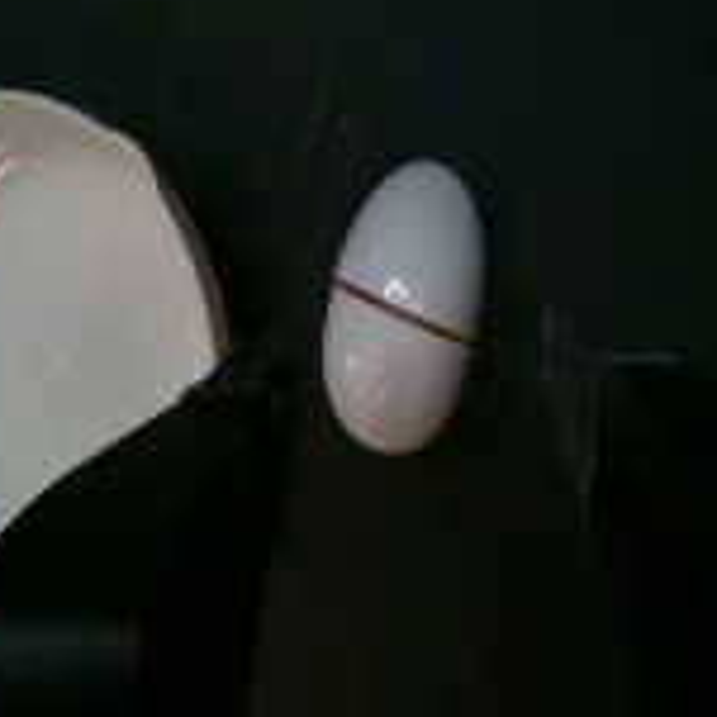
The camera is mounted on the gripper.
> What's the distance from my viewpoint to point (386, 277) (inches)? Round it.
7 inches
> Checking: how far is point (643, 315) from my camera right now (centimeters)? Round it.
21 centimeters
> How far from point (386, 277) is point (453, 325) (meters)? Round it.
0.02 meters
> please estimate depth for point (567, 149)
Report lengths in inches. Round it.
8 inches
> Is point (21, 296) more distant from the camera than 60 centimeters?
nope
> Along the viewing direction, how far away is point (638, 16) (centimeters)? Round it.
19 centimeters
